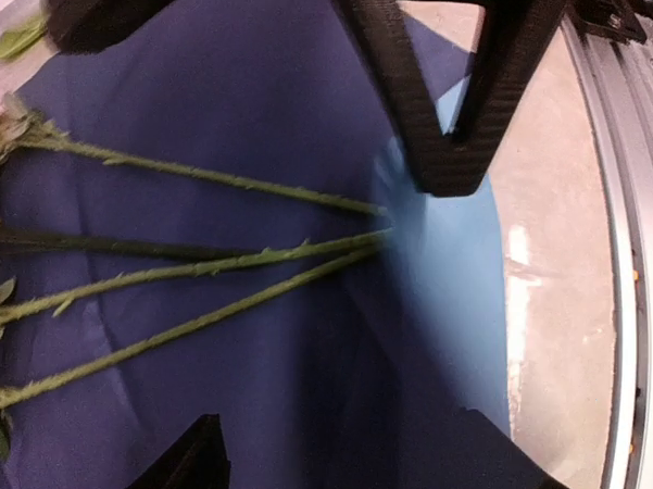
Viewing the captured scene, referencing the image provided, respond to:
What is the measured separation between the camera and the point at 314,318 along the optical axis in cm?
16.7

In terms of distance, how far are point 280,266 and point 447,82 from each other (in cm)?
14.6

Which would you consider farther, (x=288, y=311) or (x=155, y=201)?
(x=155, y=201)

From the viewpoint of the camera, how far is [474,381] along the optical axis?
5.81 inches

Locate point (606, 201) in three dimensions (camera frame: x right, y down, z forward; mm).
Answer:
(151, -23, 168)

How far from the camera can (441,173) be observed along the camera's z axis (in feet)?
0.309

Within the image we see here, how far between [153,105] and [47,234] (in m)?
0.113

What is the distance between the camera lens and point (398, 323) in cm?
16.1

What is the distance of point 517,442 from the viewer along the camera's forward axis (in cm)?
13.5

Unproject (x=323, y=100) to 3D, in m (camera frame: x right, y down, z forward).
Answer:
(-0.002, -0.084, 0.214)

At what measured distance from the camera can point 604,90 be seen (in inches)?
7.69

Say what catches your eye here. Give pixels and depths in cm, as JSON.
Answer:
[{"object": "flower stem", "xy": [107, 245], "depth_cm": 19.4}, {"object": "metal rail", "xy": [639, 308], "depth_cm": 14.5}]

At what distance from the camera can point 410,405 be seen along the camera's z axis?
147mm

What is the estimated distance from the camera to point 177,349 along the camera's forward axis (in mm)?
170

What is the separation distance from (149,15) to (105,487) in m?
0.207

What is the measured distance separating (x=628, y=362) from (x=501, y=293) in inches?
3.02

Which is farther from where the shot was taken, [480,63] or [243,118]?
[243,118]

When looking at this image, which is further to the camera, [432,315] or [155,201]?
[155,201]
